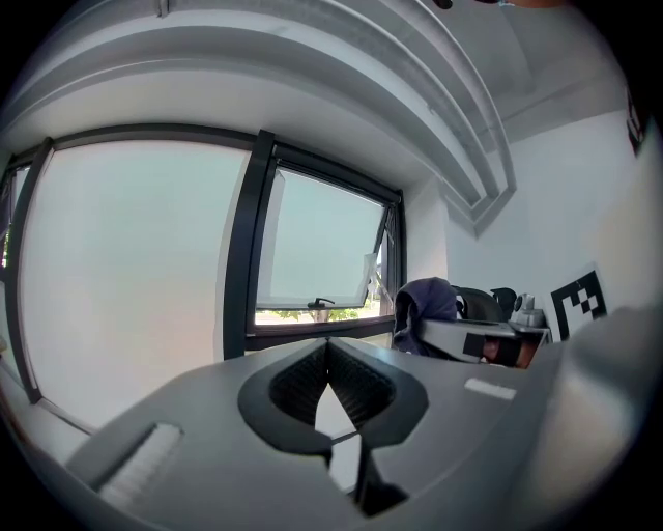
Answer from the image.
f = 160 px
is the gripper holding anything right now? no, there's nothing between its fingers.
which is deeper the surface at column 340, row 378 or the surface at column 419, row 222
Answer in JSON. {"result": "surface at column 419, row 222"}
Please report the distance between the lens and the surface at column 337, row 122. Measure in millimeters. Answer in JSON. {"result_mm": 528}
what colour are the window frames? the window frames are dark grey, almost black.
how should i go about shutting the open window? pull it in gently by the handle
Looking at this photo, would you say the open tilted sash @ column 322, row 245 is nearer to the camera than the cloth @ column 425, row 304? Answer in JSON. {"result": false}
When you look at this picture and think about how far things are from the camera, which would you say is nearer, the surface at column 459, row 229 or the surface at column 311, row 136? Answer in JSON. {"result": "surface at column 311, row 136"}
